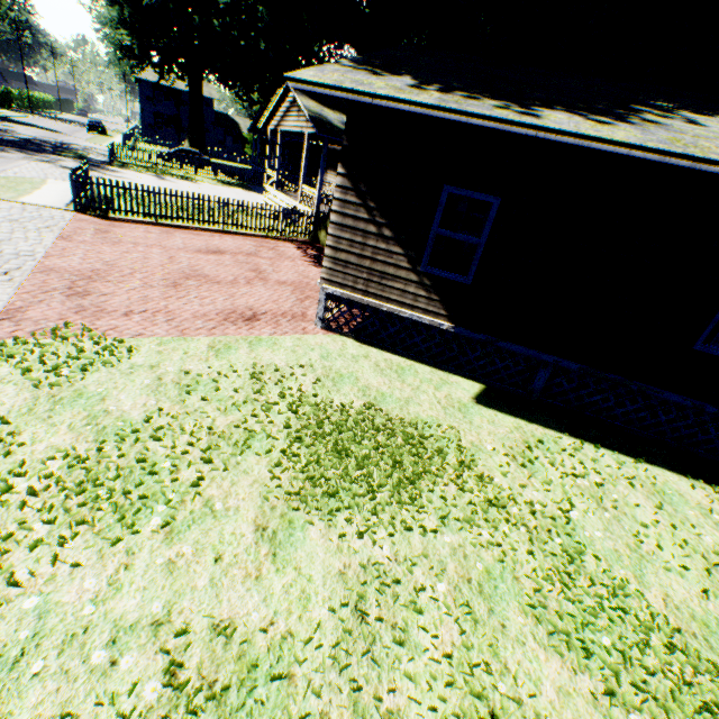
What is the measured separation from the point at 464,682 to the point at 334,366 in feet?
16.6

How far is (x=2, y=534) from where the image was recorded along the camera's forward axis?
323cm

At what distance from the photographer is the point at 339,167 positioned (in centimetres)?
699

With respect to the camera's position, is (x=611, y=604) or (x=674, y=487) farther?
(x=674, y=487)

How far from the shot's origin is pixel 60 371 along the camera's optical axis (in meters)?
5.27

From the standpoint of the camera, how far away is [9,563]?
9.98 feet

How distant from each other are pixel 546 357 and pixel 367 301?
3.77 m

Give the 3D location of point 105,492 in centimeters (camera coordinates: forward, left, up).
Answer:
(373, 264, -138)

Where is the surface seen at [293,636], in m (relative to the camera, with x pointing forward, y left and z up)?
(2.97, 0.54, -2.29)

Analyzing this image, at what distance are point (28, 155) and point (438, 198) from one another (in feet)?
90.6

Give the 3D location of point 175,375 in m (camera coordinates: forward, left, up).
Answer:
(5.79, 2.96, -0.26)

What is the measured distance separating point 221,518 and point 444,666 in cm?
249

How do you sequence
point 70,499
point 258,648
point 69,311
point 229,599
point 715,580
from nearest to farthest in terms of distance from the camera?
point 258,648 → point 229,599 → point 70,499 → point 715,580 → point 69,311

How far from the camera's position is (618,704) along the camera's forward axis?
308 cm

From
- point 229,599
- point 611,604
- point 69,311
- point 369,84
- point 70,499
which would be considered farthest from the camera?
point 69,311

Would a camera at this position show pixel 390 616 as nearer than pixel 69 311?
Yes

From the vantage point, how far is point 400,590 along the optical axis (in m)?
3.55

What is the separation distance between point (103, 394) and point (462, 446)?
210 inches

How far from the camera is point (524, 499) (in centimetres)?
501

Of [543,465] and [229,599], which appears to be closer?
[229,599]

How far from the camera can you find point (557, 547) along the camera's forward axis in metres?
4.40

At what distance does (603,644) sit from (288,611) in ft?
9.97

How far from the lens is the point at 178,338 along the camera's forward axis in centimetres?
680
